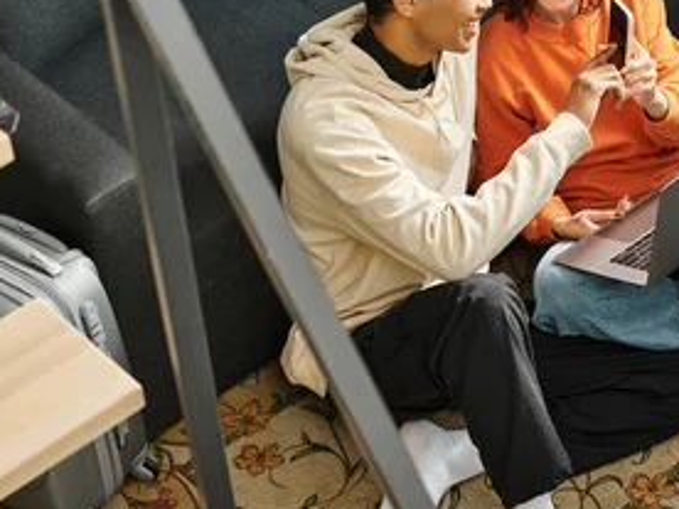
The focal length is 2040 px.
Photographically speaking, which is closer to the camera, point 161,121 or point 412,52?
point 161,121

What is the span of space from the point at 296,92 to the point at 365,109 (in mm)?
122

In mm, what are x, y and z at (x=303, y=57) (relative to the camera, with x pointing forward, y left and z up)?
(3394, 59, 328)

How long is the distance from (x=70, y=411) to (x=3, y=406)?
8 centimetres

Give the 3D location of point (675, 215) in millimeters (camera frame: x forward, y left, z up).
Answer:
(3281, -544, 64)

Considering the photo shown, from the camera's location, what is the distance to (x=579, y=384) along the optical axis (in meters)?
3.56

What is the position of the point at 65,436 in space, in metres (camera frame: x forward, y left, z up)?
(2.06, 0.28, -0.18)

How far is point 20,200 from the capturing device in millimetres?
3518

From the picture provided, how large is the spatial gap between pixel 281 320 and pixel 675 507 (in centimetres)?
81

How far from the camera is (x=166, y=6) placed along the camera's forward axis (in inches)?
63.5

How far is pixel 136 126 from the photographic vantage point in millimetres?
1858

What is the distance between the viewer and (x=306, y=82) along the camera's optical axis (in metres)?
3.34

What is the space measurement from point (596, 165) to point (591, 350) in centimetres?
33

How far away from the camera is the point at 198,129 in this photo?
160 centimetres

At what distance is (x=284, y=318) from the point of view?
380 cm

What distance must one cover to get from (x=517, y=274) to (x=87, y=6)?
0.96 meters

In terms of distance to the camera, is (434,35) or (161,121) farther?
(434,35)

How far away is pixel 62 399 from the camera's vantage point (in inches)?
82.6

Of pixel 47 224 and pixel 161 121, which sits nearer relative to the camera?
pixel 161 121

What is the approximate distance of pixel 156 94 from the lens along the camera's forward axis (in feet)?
6.05

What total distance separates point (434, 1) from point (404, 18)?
0.07 m
